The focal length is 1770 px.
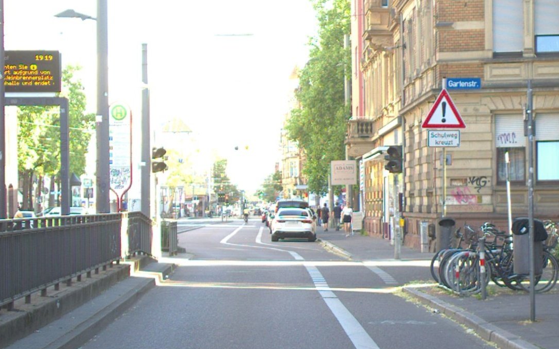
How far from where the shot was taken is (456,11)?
51447 mm

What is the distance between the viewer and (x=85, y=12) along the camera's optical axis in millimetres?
32679

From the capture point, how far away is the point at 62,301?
69.1 ft

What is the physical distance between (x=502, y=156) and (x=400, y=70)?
2236 cm

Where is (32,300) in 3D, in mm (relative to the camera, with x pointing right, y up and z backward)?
(-2674, -1359, -19162)

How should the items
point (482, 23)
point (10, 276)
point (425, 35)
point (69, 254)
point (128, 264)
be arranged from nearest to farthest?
point (10, 276) → point (69, 254) → point (128, 264) → point (482, 23) → point (425, 35)

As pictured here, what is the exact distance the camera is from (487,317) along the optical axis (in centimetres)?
2290

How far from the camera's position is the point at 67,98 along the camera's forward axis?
25.2 metres

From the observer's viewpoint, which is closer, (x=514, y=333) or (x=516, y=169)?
(x=514, y=333)

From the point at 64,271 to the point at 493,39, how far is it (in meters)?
30.9

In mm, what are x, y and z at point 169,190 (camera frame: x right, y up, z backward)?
(-2953, -443, -47637)

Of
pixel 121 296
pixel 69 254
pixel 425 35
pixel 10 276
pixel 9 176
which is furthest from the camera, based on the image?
pixel 425 35

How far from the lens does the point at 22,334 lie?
56.2 feet

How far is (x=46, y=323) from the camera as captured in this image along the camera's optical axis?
62.0 ft

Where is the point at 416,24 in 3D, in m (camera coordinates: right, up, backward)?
(4.99, 5.43, -64.46)

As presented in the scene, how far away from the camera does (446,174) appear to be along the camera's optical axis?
5518cm

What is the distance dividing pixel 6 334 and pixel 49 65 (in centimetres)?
933

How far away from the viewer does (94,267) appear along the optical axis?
84.5 feet

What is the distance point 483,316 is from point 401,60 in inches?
1976

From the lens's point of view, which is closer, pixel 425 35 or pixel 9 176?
pixel 9 176

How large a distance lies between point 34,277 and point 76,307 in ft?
8.84

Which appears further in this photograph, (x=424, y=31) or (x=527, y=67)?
(x=424, y=31)

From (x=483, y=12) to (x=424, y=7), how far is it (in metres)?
9.02
